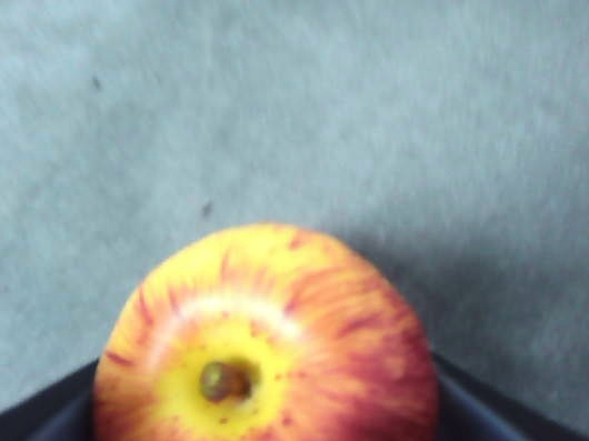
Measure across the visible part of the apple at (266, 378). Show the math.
Physical size ≈ 6.6 cm
Endpoints: (96, 378), (435, 378)
Apparent size = 435 - 96 = 339 px
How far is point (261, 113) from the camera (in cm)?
16.9
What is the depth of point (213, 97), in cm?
17.4
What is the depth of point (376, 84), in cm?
16.4
